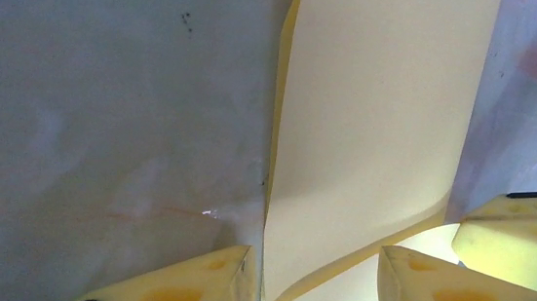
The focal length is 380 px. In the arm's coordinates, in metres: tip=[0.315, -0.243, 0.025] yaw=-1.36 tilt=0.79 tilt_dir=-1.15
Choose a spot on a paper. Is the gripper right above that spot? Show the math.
Paper: pixel (397, 14)
Where the gripper would land: (285, 219)
Error right in the picture ≈ 0.042 m
Error up in the picture ≈ 0.051 m
Picture right, in the arm's axes = (cos(yaw), sin(yaw)) = (cos(-1.36), sin(-1.36)) = (0.209, -0.978)
Picture up, in the arm's axes = (-sin(yaw), cos(yaw)) = (0.978, 0.209)
Move = error right × picture right + error up × picture up = 0.042 × (0.209, -0.978) + 0.051 × (0.978, 0.209) = (0.059, -0.030) m
Goal = tip + move = (0.315, -0.243) + (0.059, -0.030) = (0.374, -0.273) m
Length of the move = √(0.059² + (-0.030)²) = 0.066 m
Lined up (within 0.02 m)? 0.066 ≥ 0.02, so no
